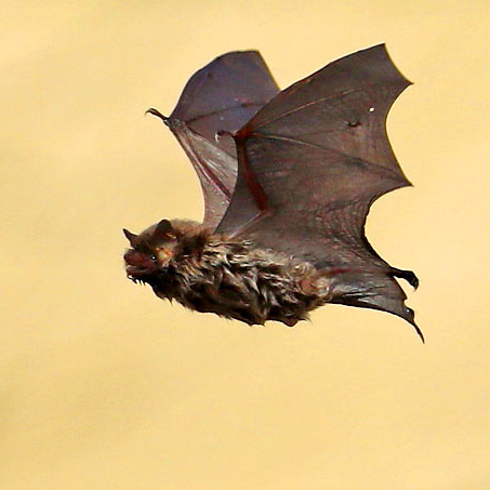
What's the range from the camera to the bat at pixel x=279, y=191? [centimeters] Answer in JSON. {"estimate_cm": 38.7}
